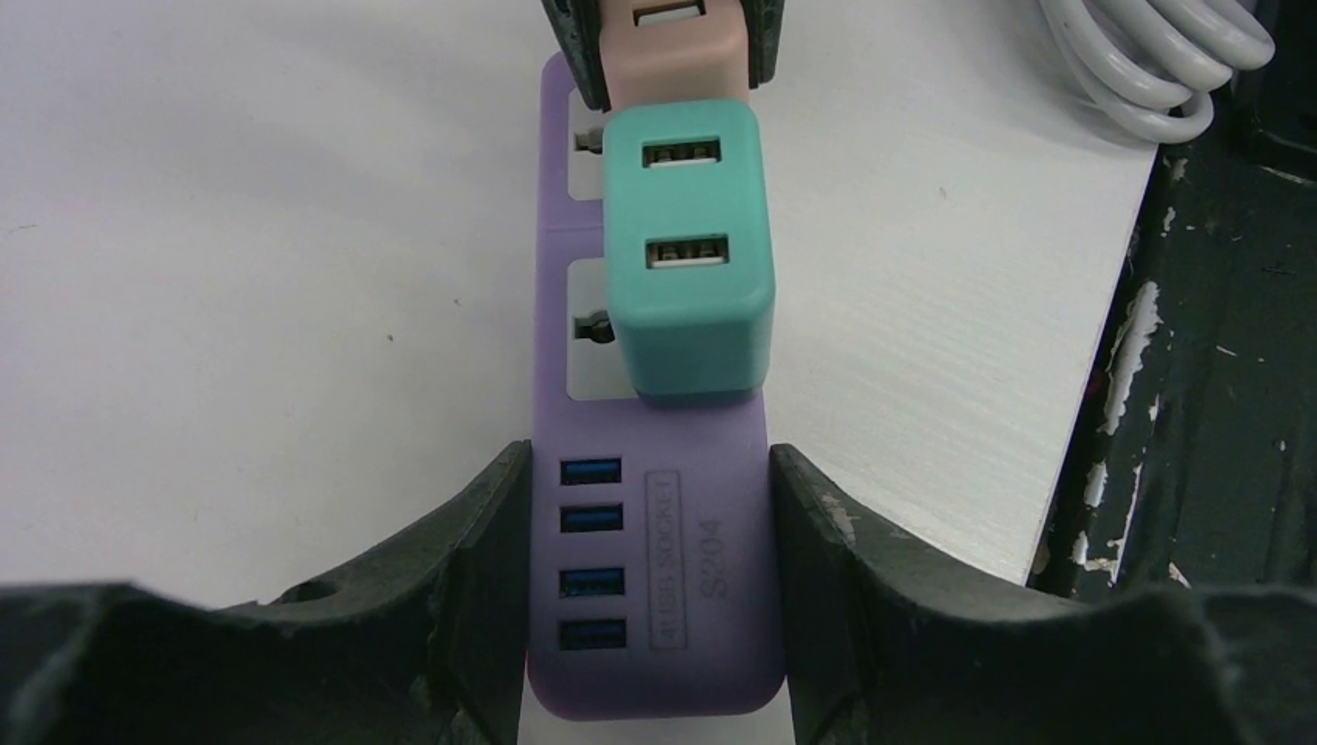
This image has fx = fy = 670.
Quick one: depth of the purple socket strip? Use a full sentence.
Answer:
From the lens, the purple socket strip is about 12.5 cm away.
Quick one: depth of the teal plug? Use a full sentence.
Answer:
From the lens, the teal plug is about 10.3 cm away.
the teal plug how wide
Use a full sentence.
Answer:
In reality, the teal plug is 2.5 cm wide.
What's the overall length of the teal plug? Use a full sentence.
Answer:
The true length of the teal plug, not its pixel size, is 5.1 cm.
